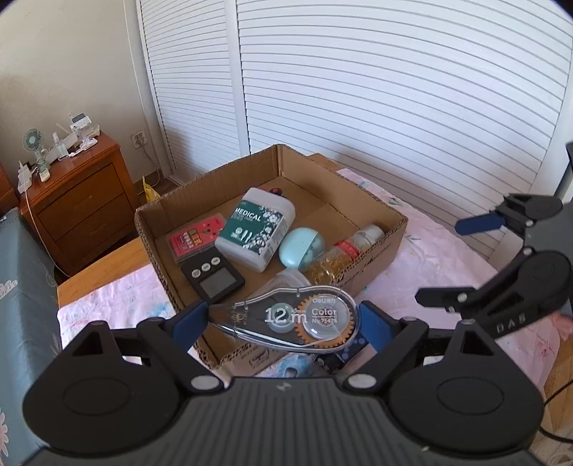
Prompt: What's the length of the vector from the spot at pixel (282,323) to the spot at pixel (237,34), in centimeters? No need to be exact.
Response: 74 cm

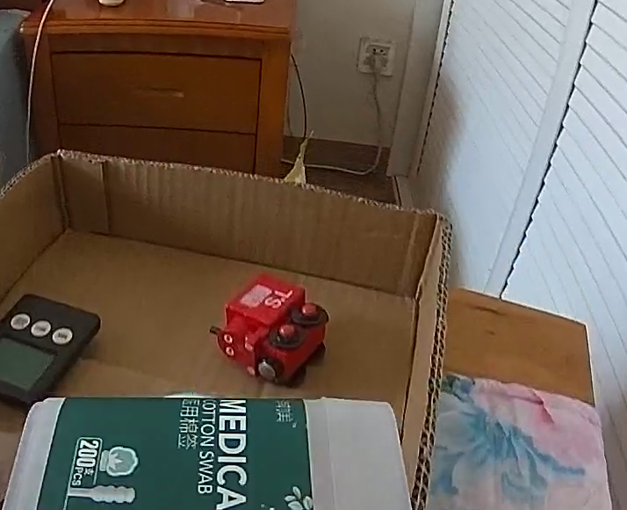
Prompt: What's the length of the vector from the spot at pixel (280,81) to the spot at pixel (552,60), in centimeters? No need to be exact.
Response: 50 cm

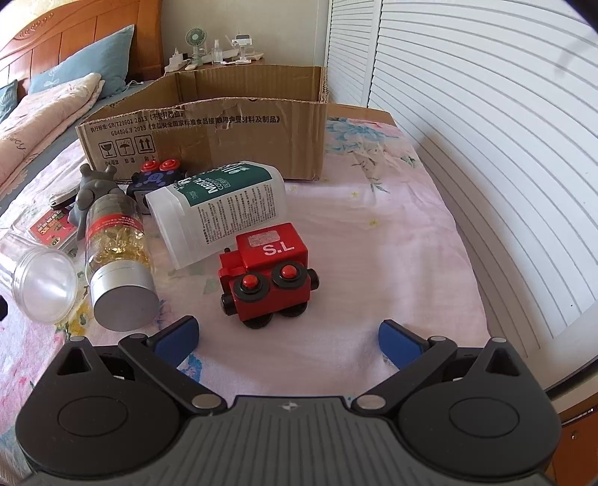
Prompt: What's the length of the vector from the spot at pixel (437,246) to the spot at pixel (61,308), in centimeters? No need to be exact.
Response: 28 cm

